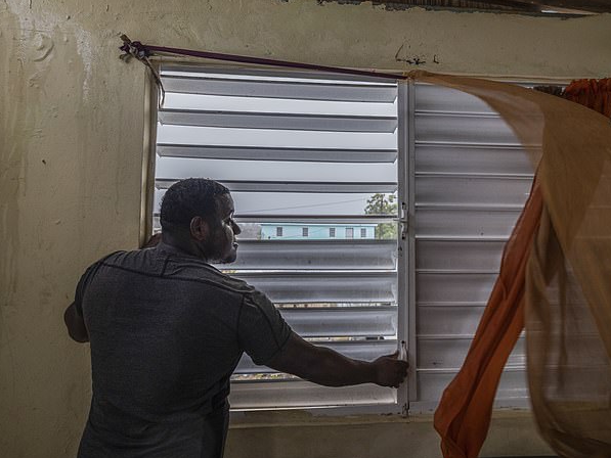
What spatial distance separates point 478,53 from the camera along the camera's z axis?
1895 mm

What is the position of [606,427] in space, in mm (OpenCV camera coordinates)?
(770, 504, 1223)

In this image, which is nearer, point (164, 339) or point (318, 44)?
point (164, 339)

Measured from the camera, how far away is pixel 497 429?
189cm

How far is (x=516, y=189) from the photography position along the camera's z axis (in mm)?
1860

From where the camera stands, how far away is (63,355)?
1.75 metres

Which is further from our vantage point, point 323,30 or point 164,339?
point 323,30

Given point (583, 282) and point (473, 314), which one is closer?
point (583, 282)

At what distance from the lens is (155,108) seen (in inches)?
71.6

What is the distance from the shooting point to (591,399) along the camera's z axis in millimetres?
1217

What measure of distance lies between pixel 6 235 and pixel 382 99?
4.92 feet

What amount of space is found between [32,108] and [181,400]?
4.02 ft

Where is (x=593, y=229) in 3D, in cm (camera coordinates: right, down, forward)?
(77, 0, 124)

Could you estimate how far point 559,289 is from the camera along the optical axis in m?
1.24

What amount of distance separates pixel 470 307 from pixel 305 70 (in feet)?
3.64

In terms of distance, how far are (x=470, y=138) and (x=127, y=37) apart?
1.40 meters

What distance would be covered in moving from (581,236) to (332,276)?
0.89m

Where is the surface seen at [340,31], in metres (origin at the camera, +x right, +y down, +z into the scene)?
(0.14, -0.80, 1.85)

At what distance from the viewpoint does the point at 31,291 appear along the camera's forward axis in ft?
5.75

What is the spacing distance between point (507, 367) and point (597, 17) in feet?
5.02

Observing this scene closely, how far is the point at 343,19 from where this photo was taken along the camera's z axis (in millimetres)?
1855
